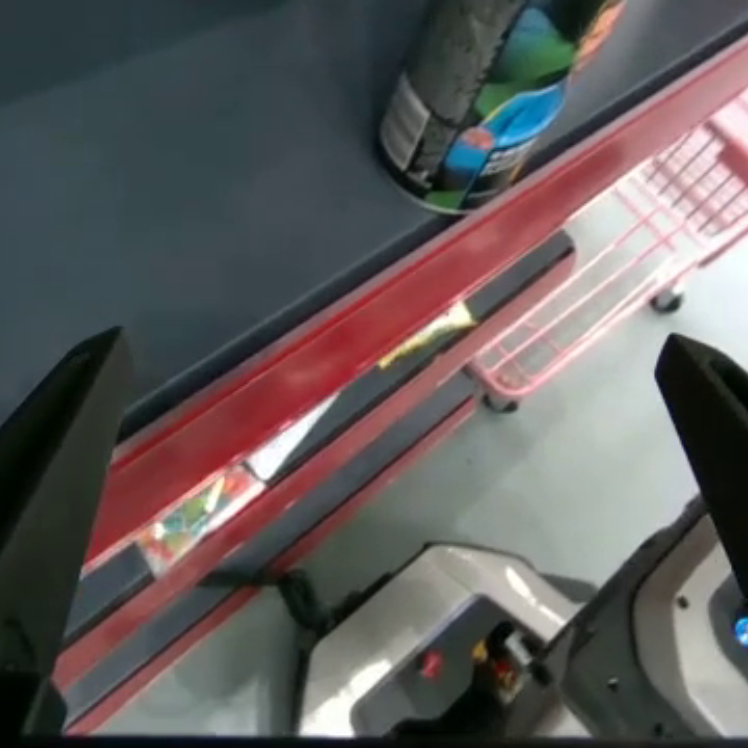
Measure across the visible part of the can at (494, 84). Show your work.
Actual size ≈ 6.1 cm
Endpoints: (418, 37), (554, 121)
Apparent size = sqrt((554 - 418)^2 + (121 - 37)^2) = 160 px
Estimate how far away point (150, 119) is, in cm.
28.2
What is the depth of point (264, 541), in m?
1.042
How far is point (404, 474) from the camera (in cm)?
125.0
